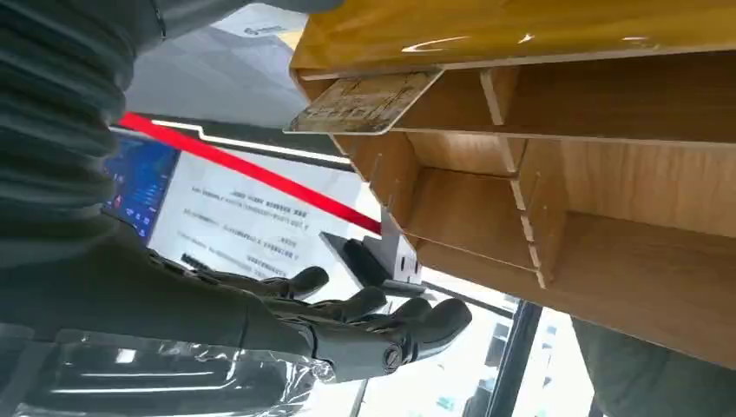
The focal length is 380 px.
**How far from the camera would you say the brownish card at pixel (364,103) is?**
about 0.135 meters

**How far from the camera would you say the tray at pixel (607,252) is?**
about 0.210 meters

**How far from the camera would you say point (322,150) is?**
about 3.704 meters

